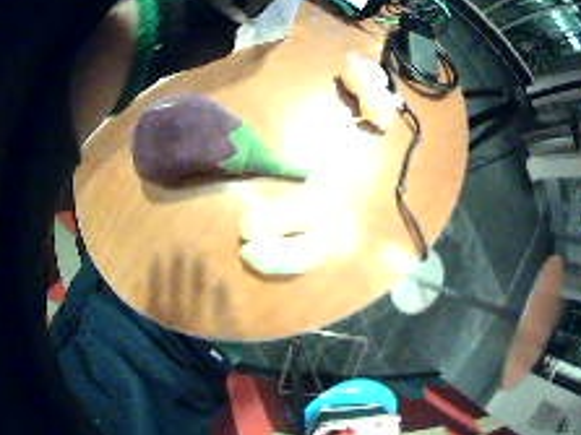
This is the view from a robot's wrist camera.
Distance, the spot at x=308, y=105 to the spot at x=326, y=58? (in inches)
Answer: Close to 3.9 in.
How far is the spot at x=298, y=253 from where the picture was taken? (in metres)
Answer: Approximately 0.237 m.
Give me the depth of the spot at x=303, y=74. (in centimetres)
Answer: 27.4 cm.
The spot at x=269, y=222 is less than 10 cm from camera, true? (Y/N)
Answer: N
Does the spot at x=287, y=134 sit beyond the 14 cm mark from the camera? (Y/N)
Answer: Y
